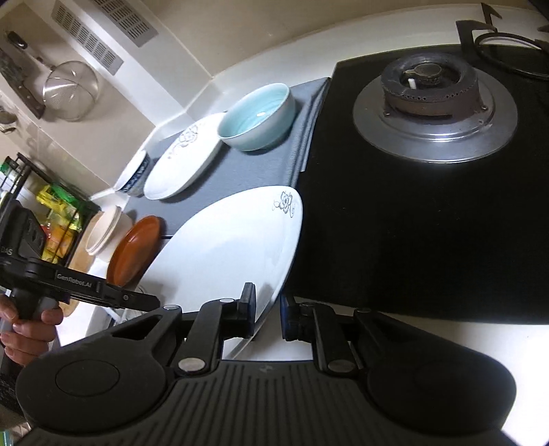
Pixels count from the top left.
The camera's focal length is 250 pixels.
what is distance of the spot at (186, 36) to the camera 48.6 centimeters
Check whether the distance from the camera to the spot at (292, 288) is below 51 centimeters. Yep
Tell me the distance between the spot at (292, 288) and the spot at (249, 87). 50.3 centimeters
